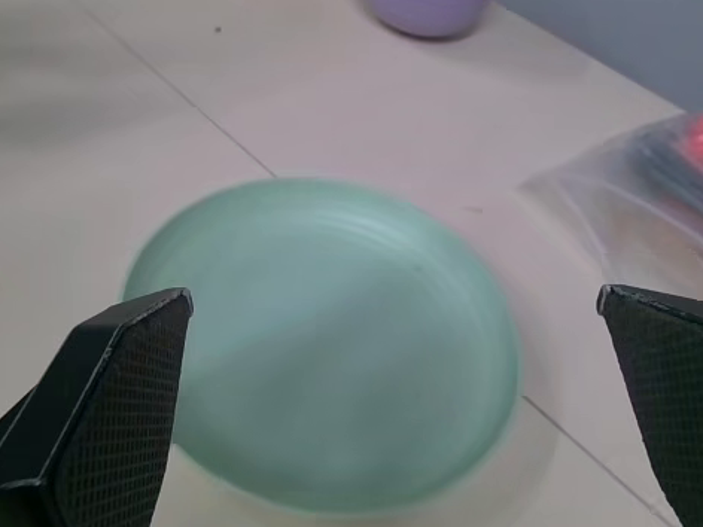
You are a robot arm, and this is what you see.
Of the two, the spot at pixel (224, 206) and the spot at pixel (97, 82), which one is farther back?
the spot at pixel (97, 82)
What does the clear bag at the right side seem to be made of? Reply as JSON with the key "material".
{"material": "plastic"}
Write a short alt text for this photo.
Pale green plate between gripper fingers
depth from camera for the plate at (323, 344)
29.4 cm
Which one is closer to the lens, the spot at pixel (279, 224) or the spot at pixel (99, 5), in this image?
the spot at pixel (279, 224)
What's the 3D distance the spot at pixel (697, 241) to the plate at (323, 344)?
25.2 cm
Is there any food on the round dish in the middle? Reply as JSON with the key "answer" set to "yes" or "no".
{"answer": "no"}
